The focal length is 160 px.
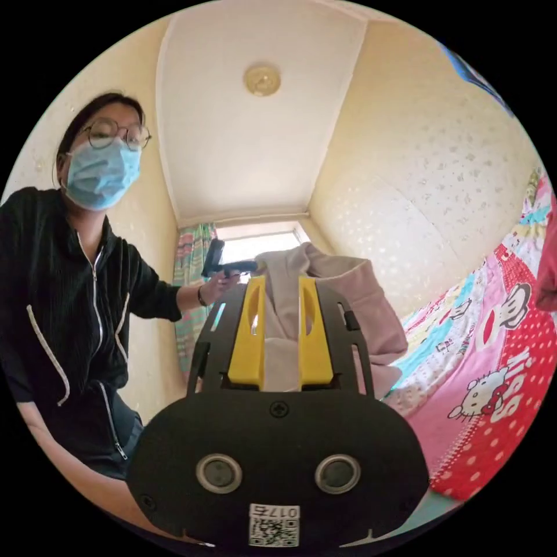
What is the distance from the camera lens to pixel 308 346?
0.070m

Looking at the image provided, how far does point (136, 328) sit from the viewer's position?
0.812 metres

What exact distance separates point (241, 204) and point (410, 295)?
288.1 cm

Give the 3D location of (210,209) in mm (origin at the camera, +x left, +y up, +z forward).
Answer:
(1151, 1296, 2474)

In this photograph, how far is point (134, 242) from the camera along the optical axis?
1014 millimetres

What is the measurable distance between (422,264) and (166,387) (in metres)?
2.612

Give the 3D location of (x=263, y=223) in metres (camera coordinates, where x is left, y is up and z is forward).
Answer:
(0.265, 1.111, 2.796)

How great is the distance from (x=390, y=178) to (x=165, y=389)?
115.26 inches

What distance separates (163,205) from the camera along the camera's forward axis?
171.6 centimetres

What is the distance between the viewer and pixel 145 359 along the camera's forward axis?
82.1 centimetres

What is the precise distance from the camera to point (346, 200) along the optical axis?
2.057 m

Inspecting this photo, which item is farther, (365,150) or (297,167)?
(297,167)

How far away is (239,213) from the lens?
2734 mm

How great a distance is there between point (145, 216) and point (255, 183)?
175.7 centimetres

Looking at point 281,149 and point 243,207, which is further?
point 243,207

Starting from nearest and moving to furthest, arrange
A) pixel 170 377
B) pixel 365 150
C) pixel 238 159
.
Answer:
pixel 170 377 → pixel 365 150 → pixel 238 159

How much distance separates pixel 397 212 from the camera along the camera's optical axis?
1.382 m

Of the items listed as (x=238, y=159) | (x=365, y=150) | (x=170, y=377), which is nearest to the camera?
(x=170, y=377)

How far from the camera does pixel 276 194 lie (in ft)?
8.692

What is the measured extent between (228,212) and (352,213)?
2.075 meters

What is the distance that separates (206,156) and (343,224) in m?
2.241

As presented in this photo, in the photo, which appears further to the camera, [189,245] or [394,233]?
[189,245]

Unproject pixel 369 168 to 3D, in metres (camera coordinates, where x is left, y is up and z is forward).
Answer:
(-1.126, 1.416, 1.488)
